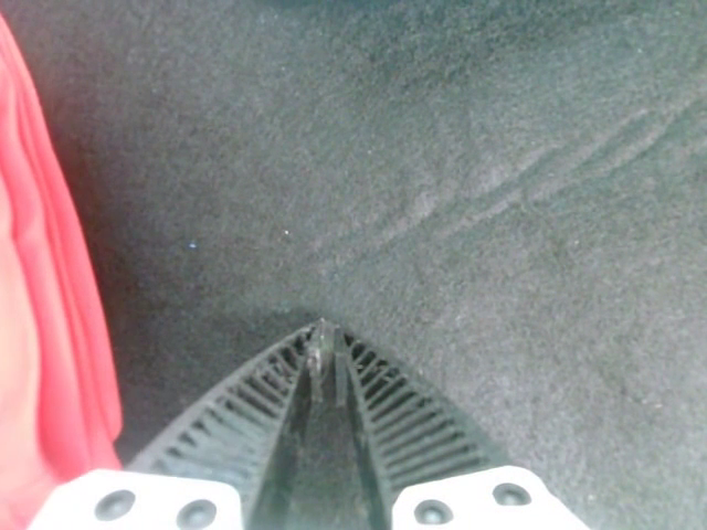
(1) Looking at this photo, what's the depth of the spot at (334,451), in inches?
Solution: 5.2 inches
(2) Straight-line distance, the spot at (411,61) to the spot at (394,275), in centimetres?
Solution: 6.2 centimetres
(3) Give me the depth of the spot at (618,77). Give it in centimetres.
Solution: 13.6 centimetres
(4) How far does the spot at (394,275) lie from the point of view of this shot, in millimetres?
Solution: 139 millimetres
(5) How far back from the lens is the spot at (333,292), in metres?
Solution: 0.141 metres
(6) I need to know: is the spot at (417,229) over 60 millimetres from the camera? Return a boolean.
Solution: true
